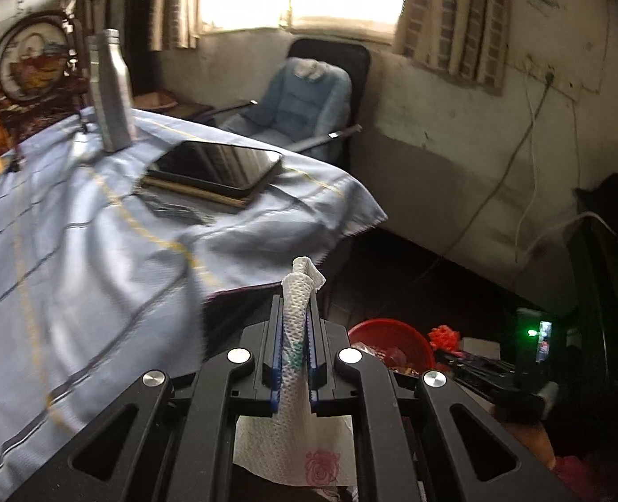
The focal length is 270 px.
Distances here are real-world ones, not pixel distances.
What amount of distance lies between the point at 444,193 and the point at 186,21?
148.3 centimetres

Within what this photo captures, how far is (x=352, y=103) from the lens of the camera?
2.556 feet

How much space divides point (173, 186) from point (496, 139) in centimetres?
96.8

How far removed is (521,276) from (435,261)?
431 millimetres

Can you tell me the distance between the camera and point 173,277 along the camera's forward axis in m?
0.178

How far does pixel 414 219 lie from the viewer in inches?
44.24

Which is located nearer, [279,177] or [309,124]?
[279,177]

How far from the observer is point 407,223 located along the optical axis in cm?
115.7

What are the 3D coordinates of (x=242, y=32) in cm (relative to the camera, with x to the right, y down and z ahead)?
(-30.3, -102.3, 95.8)

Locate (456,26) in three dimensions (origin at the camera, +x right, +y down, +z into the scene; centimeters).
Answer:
(39.8, -57.3, 45.3)

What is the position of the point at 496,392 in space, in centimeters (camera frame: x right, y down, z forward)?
(18.7, 14.4, 19.9)

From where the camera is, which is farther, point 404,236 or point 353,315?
point 404,236

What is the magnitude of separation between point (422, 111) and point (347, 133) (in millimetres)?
318

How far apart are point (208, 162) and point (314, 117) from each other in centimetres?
70.3

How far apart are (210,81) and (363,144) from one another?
942mm

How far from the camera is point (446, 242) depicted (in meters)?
1.090

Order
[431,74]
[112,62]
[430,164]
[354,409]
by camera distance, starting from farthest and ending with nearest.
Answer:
[430,164], [431,74], [112,62], [354,409]

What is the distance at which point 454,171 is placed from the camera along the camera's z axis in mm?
894

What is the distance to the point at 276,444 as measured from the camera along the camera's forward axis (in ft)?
0.306

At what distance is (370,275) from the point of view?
47.72 inches

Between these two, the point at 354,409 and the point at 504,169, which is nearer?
the point at 354,409

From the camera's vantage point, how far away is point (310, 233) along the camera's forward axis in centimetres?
22.7

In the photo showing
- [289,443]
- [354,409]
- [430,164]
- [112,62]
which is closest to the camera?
[354,409]
